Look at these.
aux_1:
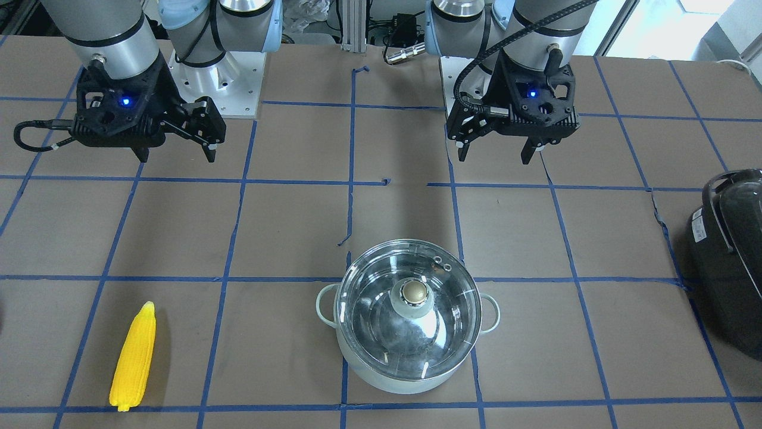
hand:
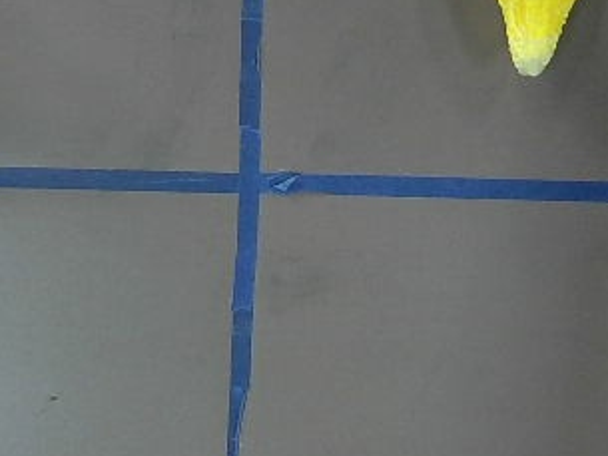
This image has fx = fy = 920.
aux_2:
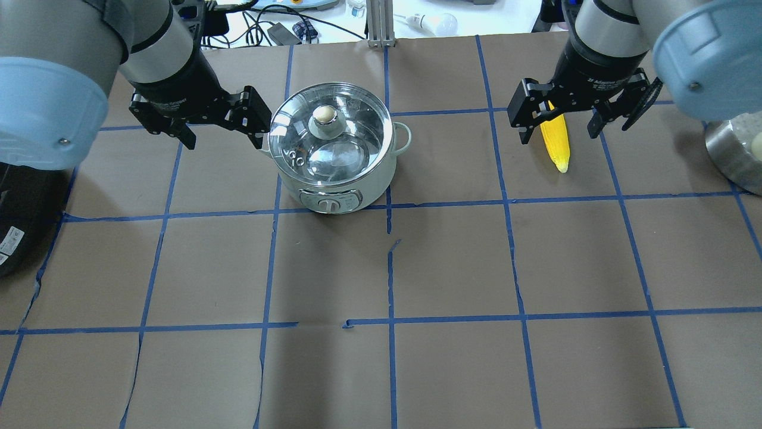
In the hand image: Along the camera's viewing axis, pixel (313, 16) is 44 centimeters out.
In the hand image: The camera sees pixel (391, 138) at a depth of 45 centimeters.
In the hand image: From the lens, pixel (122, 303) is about 45 centimeters away.
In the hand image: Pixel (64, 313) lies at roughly 44 centimeters from the camera.
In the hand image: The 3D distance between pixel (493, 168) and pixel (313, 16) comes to 11 centimeters.
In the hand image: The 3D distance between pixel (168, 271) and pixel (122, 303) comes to 3 centimeters.
